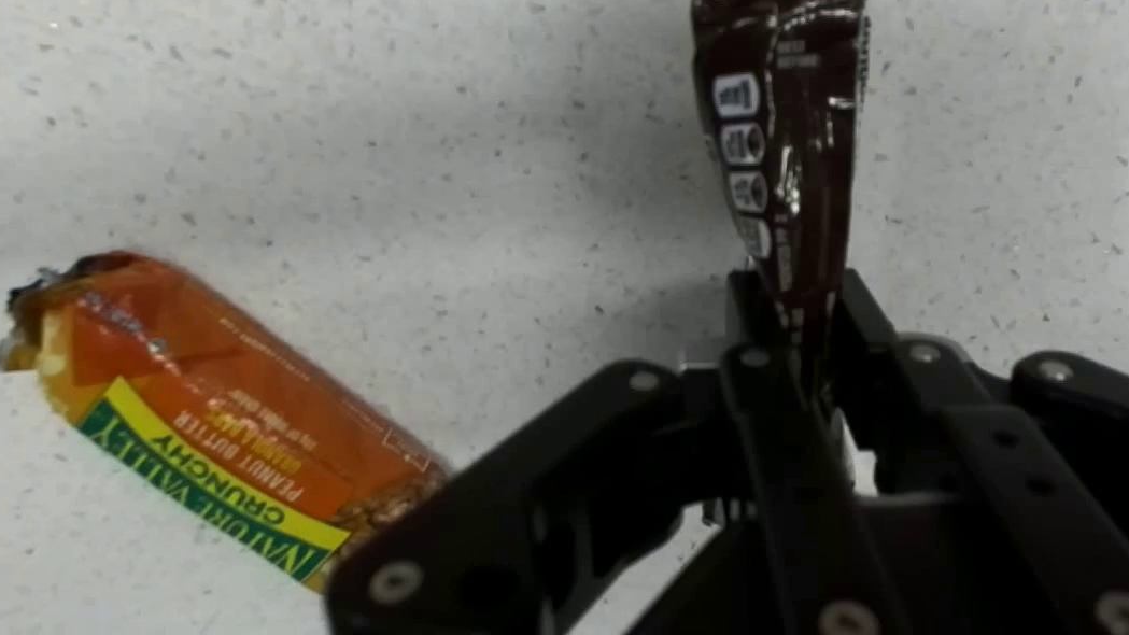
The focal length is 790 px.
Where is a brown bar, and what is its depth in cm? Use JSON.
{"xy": [782, 117], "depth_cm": 13.5}
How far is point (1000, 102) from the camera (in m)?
0.181
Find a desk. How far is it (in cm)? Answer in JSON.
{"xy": [387, 75], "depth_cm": 18.1}
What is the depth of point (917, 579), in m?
0.082
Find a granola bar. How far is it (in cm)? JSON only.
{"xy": [235, 408], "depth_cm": 18.7}
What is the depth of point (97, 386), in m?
0.184
